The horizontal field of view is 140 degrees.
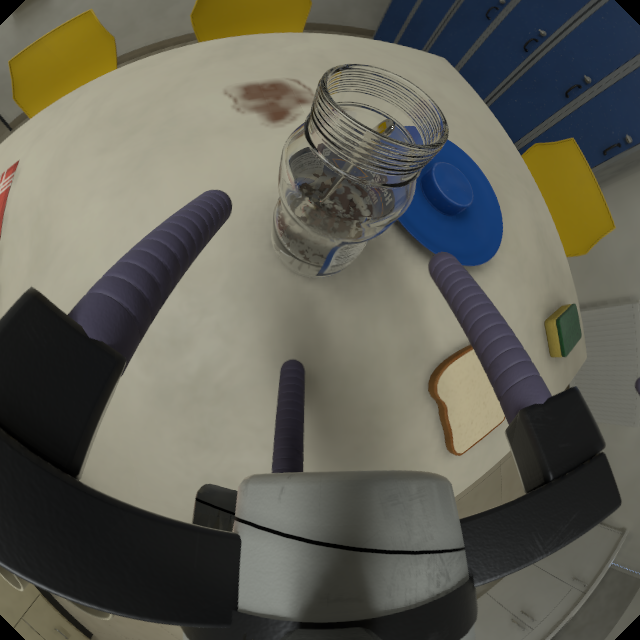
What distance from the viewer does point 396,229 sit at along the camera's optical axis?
0.259 meters

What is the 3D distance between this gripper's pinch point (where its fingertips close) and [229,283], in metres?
0.110

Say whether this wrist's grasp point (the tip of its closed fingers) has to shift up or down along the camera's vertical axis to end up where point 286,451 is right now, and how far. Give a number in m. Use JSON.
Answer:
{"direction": "down", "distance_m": 0.087}

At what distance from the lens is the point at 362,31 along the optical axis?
1297 mm

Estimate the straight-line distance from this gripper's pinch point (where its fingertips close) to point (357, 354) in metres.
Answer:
0.114

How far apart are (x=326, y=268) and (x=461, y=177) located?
0.221m

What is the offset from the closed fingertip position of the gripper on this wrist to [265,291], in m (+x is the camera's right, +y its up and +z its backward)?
(-0.047, 0.005, -0.084)

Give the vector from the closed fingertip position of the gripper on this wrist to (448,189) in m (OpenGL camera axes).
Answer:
(0.145, 0.128, -0.106)

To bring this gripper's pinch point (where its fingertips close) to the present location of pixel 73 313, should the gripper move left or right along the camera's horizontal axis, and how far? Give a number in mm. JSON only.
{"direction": "left", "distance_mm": 45}

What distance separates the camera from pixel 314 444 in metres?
0.219

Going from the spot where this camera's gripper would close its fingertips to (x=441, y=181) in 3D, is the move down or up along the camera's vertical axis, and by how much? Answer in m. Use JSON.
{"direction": "up", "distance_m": 0.136}

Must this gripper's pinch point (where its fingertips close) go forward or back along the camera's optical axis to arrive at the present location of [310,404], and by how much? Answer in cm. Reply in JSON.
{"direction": "forward", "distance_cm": 8.2}

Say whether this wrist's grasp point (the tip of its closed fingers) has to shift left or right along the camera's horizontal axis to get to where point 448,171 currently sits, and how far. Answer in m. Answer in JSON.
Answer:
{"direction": "right", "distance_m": 0.153}

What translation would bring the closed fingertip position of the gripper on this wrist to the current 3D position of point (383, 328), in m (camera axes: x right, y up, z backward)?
(0.061, -0.027, -0.104)

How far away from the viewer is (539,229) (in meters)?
0.336

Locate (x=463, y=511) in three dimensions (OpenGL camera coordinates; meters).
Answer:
(0.826, -1.102, -1.065)

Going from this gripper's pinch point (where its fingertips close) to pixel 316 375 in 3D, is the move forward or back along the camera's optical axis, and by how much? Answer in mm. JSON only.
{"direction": "forward", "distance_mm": 86}

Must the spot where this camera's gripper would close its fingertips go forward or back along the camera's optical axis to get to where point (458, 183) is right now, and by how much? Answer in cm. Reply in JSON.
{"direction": "forward", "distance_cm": 11.2}

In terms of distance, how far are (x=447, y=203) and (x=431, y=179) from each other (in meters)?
0.032
